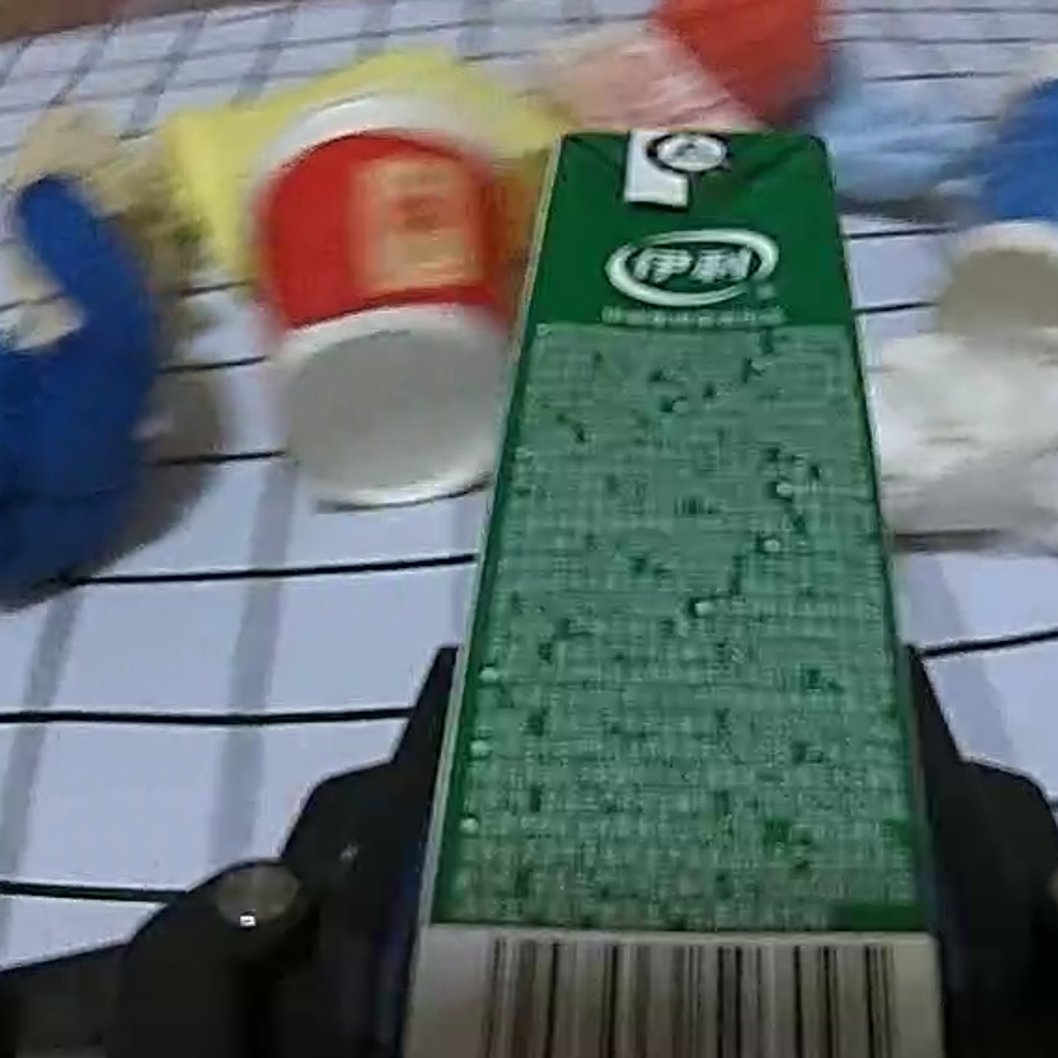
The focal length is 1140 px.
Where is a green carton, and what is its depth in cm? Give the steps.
Pixel: (686, 531)
Endpoints: (461, 679), (910, 675)
Size in the image = sqrt((910 - 461)**2 + (679 - 675)**2) = 449 px
Actual size ~ 3.7 cm
Depth = focal length * actual size / size in the image = 1140 * 3.7 / 449 = 9.4 cm
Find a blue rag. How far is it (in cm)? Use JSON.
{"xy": [34, 420], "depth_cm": 20.9}
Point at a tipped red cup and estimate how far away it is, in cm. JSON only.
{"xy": [382, 308], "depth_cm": 22.3}
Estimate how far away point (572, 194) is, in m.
0.141
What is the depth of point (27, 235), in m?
0.224
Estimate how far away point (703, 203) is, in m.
0.139
